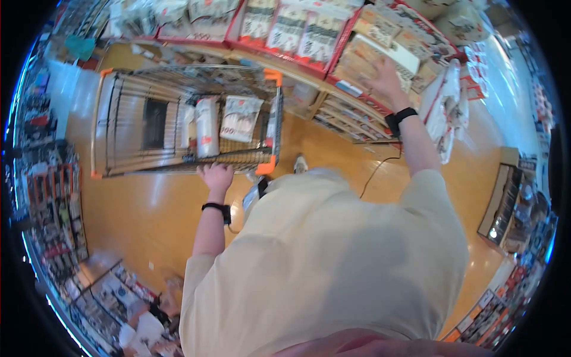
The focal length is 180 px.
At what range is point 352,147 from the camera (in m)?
1.32

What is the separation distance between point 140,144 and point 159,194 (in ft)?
3.53

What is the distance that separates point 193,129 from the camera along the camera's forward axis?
3.096 feet

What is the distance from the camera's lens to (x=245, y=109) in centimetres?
94.5

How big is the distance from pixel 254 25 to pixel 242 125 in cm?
54.3

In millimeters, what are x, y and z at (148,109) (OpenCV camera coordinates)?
(-700, -315, 718)

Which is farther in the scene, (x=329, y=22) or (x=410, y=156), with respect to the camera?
(x=329, y=22)

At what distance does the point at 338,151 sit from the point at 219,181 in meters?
1.04

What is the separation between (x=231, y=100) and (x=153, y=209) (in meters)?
1.54

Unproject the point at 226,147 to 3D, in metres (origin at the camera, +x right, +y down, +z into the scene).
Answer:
(-0.339, -0.133, 1.050)

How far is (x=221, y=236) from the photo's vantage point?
45.8 centimetres

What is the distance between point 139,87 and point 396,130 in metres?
1.10

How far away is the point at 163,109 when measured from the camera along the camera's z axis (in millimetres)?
815

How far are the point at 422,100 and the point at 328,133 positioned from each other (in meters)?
0.86

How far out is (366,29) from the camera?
1.404 ft

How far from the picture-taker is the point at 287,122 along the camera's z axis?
4.700 ft

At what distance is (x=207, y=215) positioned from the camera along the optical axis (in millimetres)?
468

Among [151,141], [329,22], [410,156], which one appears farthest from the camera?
[151,141]

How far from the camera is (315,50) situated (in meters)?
0.53

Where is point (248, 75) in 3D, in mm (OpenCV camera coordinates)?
(-219, -589, 1015)

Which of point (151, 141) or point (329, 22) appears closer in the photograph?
point (329, 22)

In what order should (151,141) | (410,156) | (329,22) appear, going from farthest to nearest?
(151,141)
(329,22)
(410,156)
